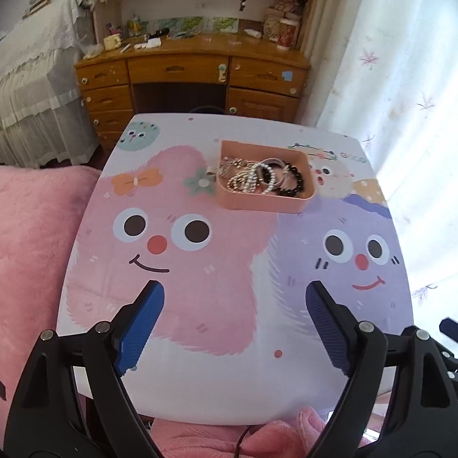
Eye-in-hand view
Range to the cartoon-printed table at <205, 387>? Roughly 237 millimeters.
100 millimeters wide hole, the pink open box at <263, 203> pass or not No.
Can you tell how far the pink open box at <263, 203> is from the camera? Roughly 368 millimeters.
